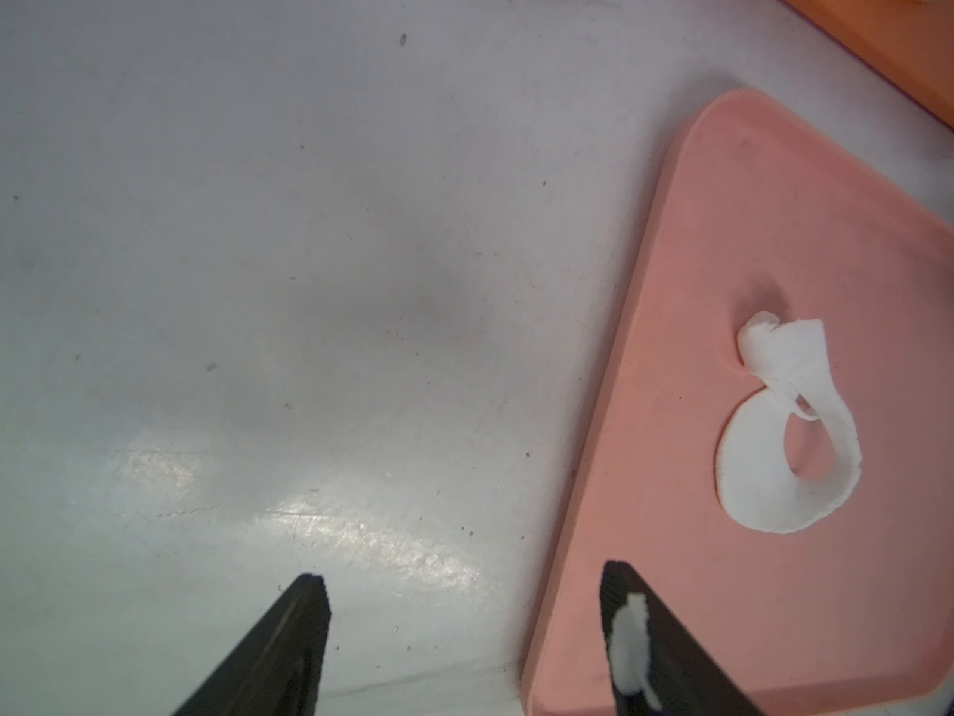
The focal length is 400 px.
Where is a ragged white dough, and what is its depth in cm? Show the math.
Position in the image: (769, 500)
Endpoints: (778, 533), (808, 320)
Size in pixels = √((808 − 778)² + (533 − 320)²) = 215 px
Real size ≈ 10.0 cm
Distance from the camera = focal length × real size ÷ size in pixels = 400 × 10.0 ÷ 215 = 18.6 cm
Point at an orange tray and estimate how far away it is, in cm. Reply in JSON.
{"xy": [829, 613], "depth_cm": 25.2}
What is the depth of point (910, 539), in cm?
27.2
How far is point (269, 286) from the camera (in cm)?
12.1
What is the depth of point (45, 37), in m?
0.096
